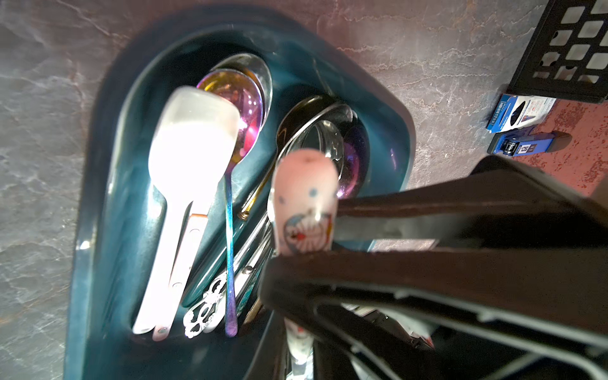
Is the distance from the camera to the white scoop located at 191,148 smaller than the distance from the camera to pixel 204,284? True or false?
true
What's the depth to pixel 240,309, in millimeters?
Approximately 207 millimeters.
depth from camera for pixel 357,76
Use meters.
0.092 meters.
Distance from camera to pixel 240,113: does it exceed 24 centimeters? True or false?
false
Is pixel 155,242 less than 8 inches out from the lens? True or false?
true
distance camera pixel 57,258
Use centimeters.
Roughly 12.4 centimeters.
